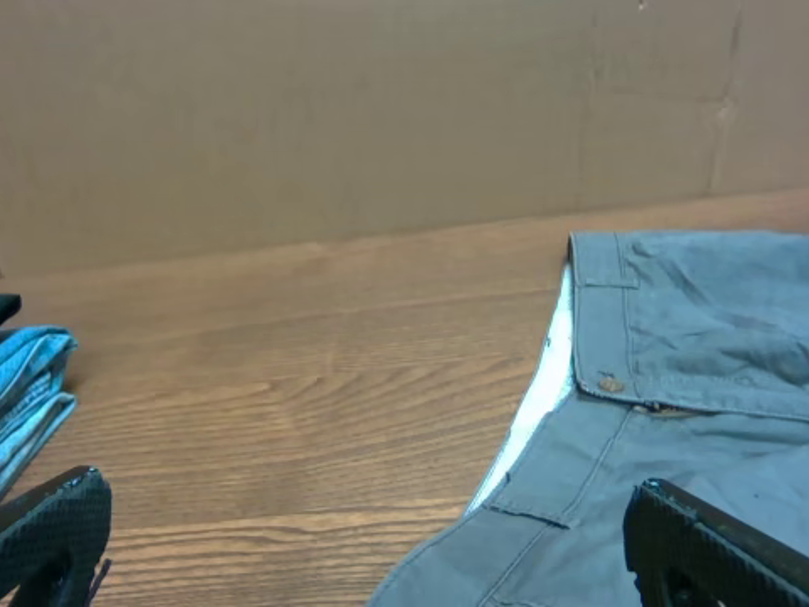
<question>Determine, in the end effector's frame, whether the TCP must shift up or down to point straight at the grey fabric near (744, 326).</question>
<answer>Move the gripper down.</answer>
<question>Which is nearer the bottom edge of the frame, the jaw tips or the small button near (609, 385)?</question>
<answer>The jaw tips are nearer the bottom of the frame than the small button near (609, 385).</answer>
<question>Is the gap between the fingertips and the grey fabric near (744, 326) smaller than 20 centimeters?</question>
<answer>No</answer>
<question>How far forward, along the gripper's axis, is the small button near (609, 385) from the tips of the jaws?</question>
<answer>About 22.8 centimeters along the axis.</answer>
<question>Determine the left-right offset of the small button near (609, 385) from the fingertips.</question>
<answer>15.5 centimeters right, more or less.</answer>
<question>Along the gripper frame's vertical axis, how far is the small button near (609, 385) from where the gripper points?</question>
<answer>You'd move 13.2 centimeters down.</answer>
